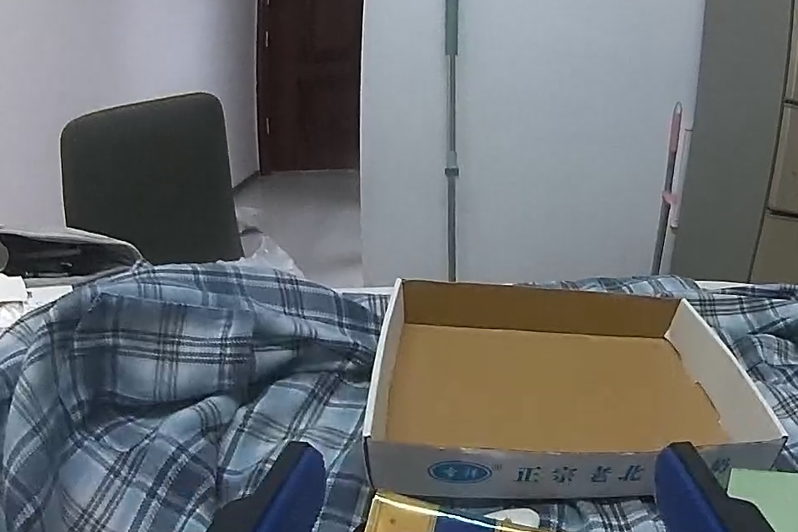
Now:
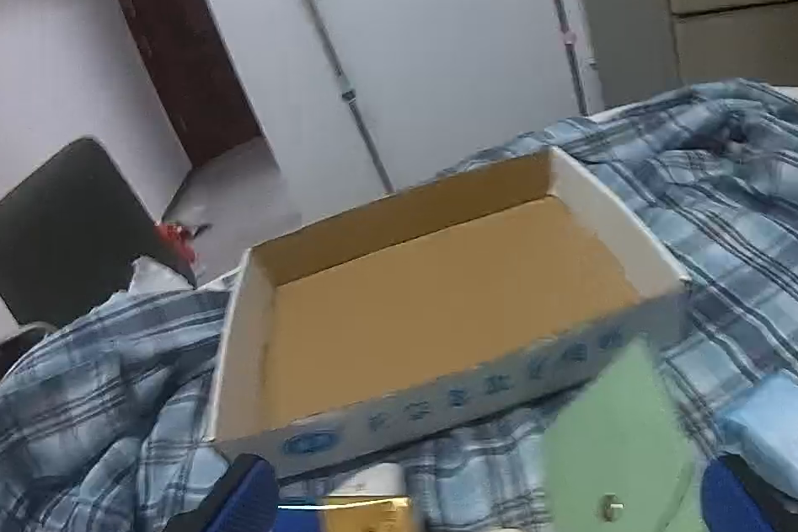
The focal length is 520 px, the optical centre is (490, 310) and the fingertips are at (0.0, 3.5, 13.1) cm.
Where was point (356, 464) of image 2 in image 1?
[487, 504]
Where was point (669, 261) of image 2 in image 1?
[773, 419]
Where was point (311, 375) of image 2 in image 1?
[440, 414]
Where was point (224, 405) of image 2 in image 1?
[376, 410]
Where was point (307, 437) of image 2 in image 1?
[459, 466]
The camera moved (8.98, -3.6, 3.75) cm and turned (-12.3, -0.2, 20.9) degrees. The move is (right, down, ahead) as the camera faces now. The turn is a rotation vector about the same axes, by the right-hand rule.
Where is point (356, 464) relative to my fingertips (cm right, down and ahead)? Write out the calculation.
In image 1: (487, 504)
Lens distortion: small
Corrected for the turn = (487, 504) rotated by (12.3, 0.2, -20.9) degrees = (535, 376)
Parallax in x = 535 - 356 = 179 px
Pixels from centre = 535 - 490 = 45 px
Depth = (focal length * move right - pixels from centre * move ahead) / parallax = (520 * 8.98 - 45 * 3.75) / 179 = (4669.6 - 168.75) / 179 = 4500.85 / 179 = 25.1 cm
Right of the camera ≈ -6.8 cm
Down from the camera ≈ 7.9 cm
From the fingertips = (right, down, depth) - fingertips = (-6.8, 7.9, 25.1) - (0.0, 3.5, 13.1) = (-6.8, 4.4, 12.0) cm
Between the fingers? no
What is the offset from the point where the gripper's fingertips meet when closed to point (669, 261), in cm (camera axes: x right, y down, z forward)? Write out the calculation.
In image 1: (773, 419)
Lens distortion: too large to triangulate
Depth ≈ 24.5 cm
Right of the camera ≈ 8.8 cm
Down from the camera ≈ -2.4 cm
From the fingertips = (right, down, depth) - fingertips = (8.8, -2.4, 24.5) - (0.0, 3.5, 13.1) = (8.8, -5.9, 11.4) cm
Between the fingers? no
